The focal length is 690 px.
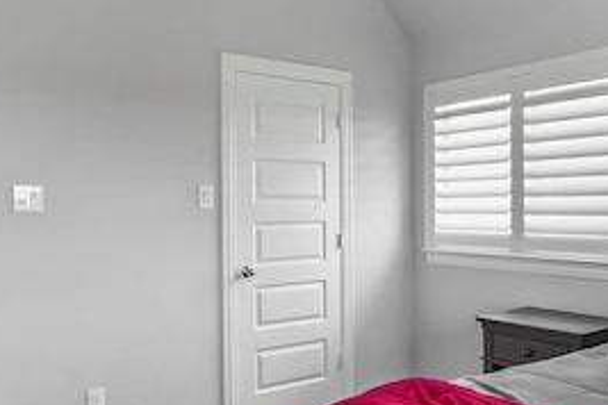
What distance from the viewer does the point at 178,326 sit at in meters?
3.55

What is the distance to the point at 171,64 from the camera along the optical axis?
11.5 ft

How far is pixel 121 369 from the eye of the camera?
3.39 metres

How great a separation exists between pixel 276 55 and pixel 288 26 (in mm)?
192

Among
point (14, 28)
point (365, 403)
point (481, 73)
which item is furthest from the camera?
point (481, 73)

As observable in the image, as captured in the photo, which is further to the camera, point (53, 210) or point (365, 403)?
point (53, 210)

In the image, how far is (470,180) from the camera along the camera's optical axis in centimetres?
406

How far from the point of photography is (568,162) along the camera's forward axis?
11.5 ft

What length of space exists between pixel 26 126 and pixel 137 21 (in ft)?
2.41

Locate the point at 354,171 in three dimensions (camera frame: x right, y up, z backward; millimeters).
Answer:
(315, 188, -4166)

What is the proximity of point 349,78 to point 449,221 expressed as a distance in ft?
3.50

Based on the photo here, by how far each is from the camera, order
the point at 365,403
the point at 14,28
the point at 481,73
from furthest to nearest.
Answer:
1. the point at 481,73
2. the point at 14,28
3. the point at 365,403

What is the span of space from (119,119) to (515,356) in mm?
2203

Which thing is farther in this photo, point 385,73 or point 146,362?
point 385,73

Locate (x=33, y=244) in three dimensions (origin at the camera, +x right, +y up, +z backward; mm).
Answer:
(-1175, -183, -3162)

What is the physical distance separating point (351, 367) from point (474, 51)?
2029mm

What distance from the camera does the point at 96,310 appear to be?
3.32 meters

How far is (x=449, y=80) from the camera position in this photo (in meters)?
4.15

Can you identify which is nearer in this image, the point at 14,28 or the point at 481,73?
the point at 14,28

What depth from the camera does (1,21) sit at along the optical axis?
10.1 ft

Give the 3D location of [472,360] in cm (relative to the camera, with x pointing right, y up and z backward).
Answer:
(102, -95, -407)

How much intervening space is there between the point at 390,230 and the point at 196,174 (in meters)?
1.37

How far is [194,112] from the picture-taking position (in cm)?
358
